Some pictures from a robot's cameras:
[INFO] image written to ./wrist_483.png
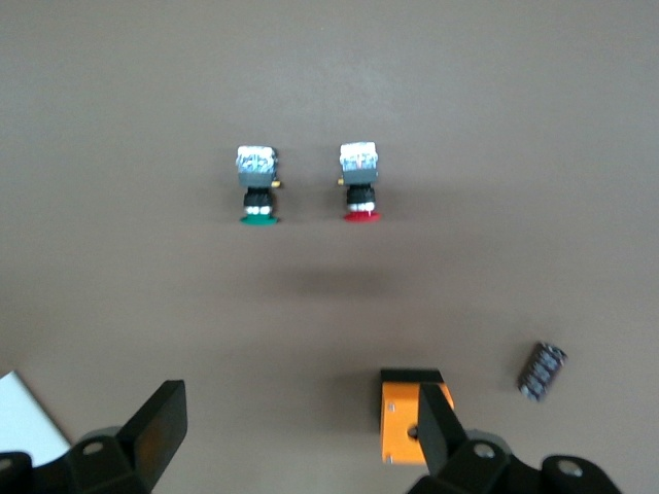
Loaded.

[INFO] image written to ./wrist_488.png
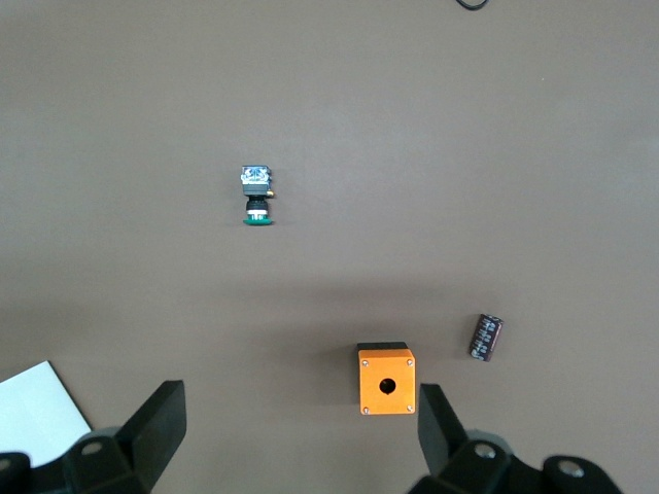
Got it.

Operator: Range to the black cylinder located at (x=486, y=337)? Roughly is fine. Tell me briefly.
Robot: Looks like 22 in.
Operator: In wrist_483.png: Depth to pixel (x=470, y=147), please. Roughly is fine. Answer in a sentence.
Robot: I'd say 16 in.
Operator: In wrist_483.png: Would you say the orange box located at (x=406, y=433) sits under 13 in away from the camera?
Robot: Nope
